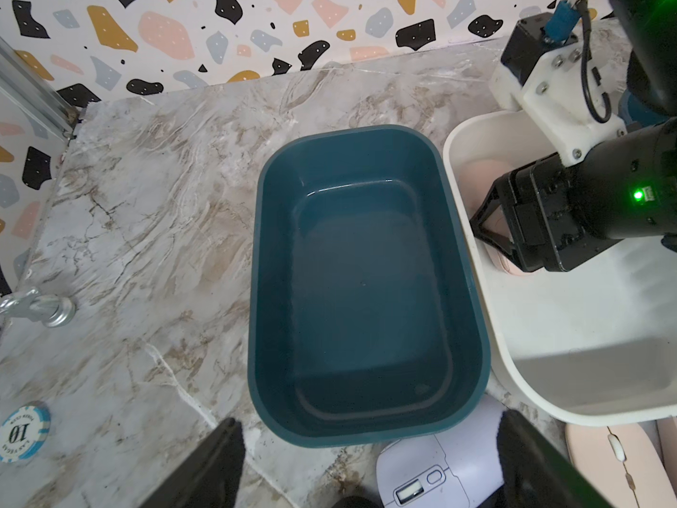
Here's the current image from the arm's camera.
1. Determine how far the end effector tips are from the lavender mouse located at 441,477. (in cm) Reply in plain English.
The separation between the fingertips and the lavender mouse located at 441,477 measures 15.1 cm.
2. How far must the end effector move forward until its tips are level with the poker chip located at 22,429? (in cm) Reply in plain English.
Along the gripper's pointing direction, the poker chip located at 22,429 lies ahead of the fingertips by 11.6 cm.
3. Where does the poker chip located at 22,429 sit, left or right, with respect to the gripper? Reply in plain English.
Measured against the claw, the poker chip located at 22,429 lies left.
